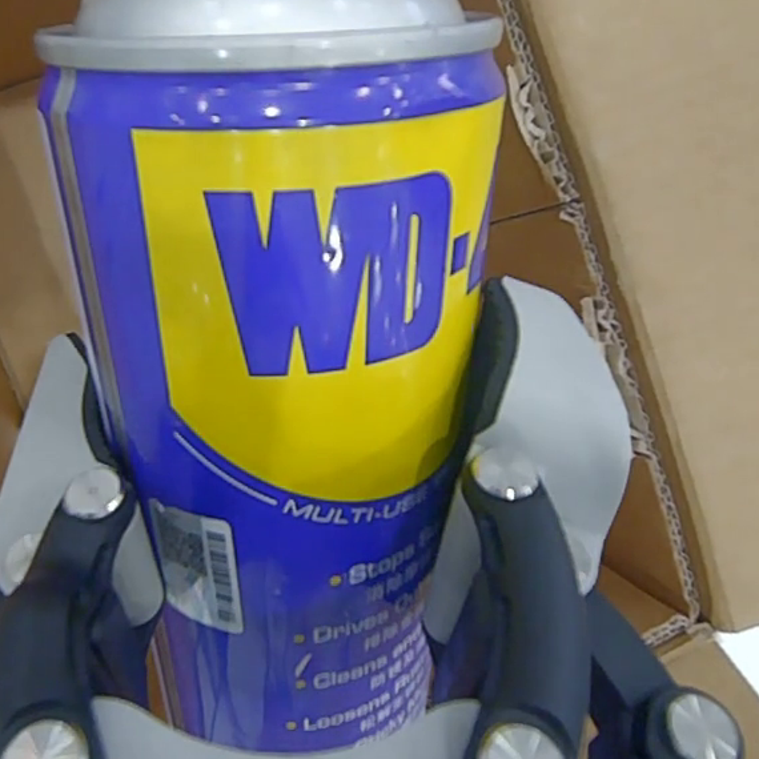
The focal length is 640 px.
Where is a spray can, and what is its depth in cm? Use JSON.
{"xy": [270, 101], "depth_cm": 6.9}
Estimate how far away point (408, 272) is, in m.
0.083
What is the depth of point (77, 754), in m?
0.058
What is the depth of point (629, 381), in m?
0.209
